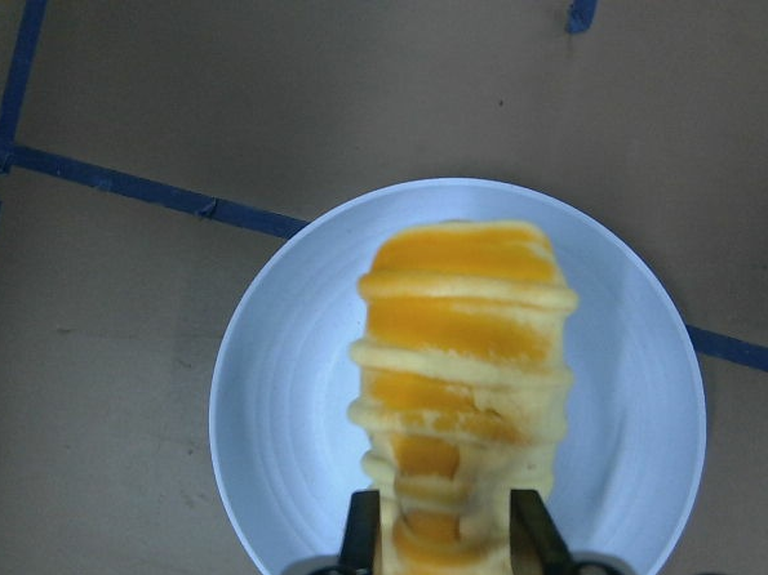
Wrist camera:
Could you work out how far sideways the hand needs to shift to line up with the plate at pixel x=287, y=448?
A. left 0.062 meters
B. right 0.062 meters
A. left 0.062 meters

how far forward must the claw go to be level with the plate
A. 0.228 meters
B. 0.103 meters
C. 0.153 meters
D. 0.340 meters
B. 0.103 meters

